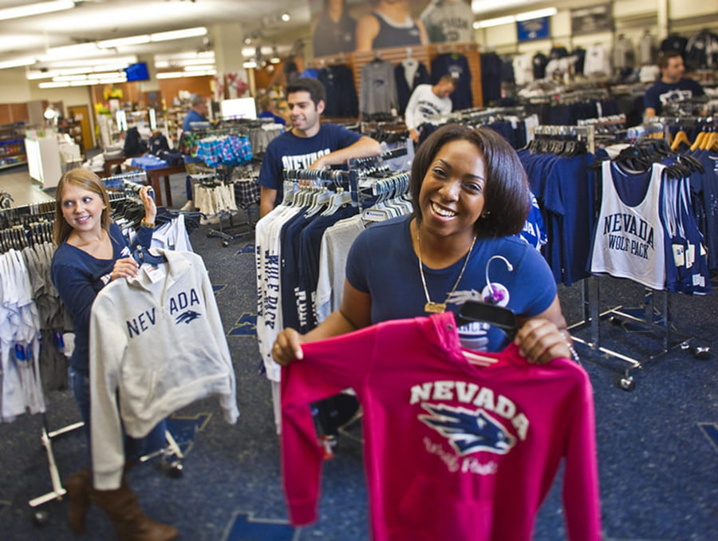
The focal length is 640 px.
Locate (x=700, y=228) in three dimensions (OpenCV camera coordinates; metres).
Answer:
(1.66, -0.20, 3.12)

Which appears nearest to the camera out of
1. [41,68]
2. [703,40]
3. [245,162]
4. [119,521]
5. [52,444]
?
[119,521]

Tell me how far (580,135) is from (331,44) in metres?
7.74

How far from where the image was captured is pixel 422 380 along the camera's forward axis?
1375 mm

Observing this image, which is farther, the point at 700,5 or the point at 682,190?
the point at 700,5

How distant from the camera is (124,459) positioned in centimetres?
206

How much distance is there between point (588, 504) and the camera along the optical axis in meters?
1.29

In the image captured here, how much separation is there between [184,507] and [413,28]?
9041 mm

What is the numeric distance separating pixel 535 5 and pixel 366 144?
13663 mm

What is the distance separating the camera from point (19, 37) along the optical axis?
49.1 ft

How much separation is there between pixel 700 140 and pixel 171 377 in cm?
344

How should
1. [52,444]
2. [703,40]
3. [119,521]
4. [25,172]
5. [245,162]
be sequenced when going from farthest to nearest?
[25,172] → [703,40] → [245,162] → [52,444] → [119,521]

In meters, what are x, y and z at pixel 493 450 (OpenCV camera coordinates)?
(0.28, 0.38, 1.35)

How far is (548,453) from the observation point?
1327 millimetres

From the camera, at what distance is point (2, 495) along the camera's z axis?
2.59 metres

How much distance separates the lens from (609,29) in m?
14.5

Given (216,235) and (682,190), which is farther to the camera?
(216,235)

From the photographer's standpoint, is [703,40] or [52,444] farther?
[703,40]

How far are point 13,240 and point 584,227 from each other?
107 inches

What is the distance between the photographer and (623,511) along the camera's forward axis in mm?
2240

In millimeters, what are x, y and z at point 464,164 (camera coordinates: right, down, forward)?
(255, -255, 1543)

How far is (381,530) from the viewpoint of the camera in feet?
4.59

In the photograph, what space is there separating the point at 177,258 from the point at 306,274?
1.68 ft
